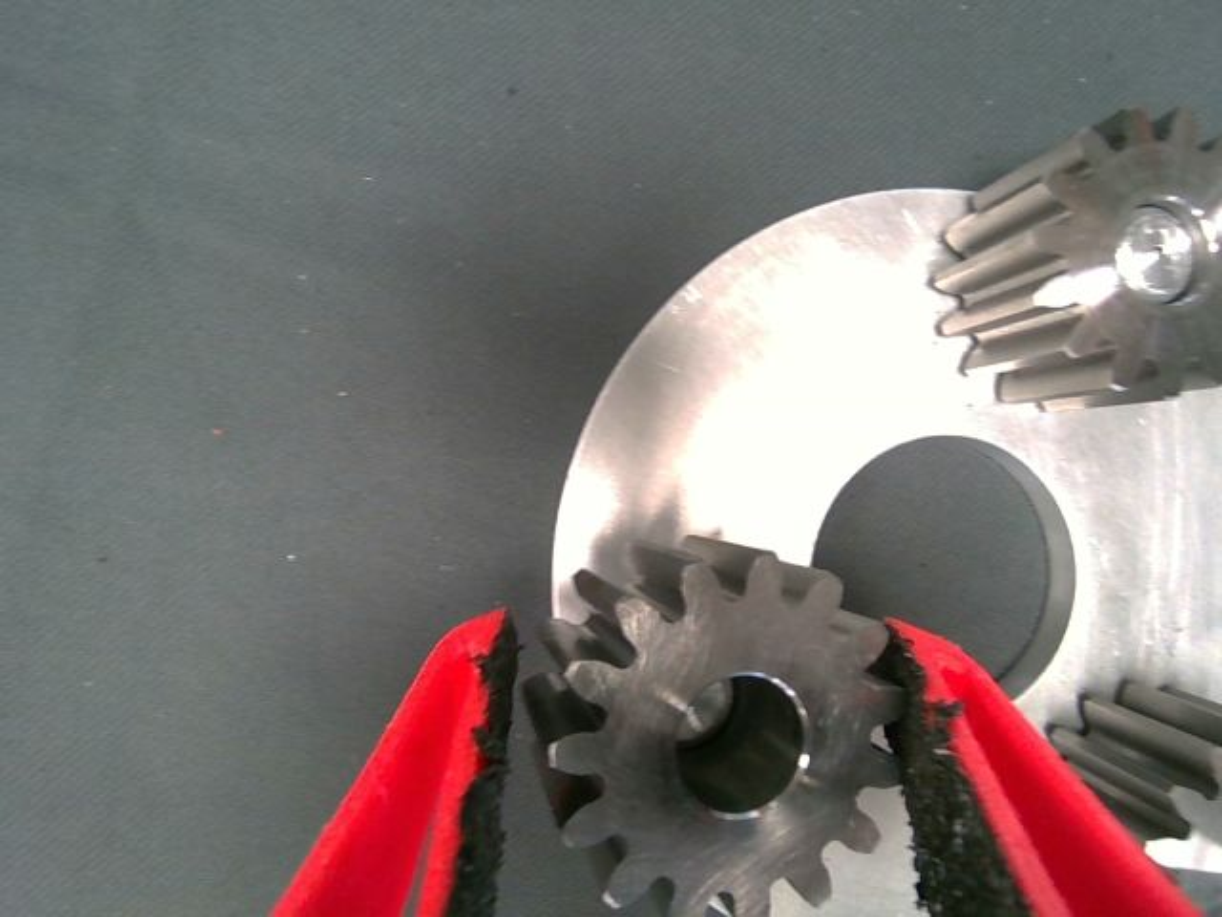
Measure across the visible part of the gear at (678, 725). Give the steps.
Actual span ~ 3.9 cm
Opposite edges: (531, 713), (872, 742)
Apparent span = sqrt((872 - 531)**2 + (742 - 713)**2) = 342 px
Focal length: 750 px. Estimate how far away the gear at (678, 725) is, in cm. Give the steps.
Depth = focal length * actual span / apparent span = 750 * 3.9 / 342 = 8.6 cm
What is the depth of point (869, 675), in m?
0.087
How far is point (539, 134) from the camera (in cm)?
12.6
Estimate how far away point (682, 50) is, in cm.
12.9
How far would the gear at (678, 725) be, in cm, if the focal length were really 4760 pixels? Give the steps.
Depth = focal length * actual span / apparent span = 4760 * 3.9 / 342 = 54.3 cm
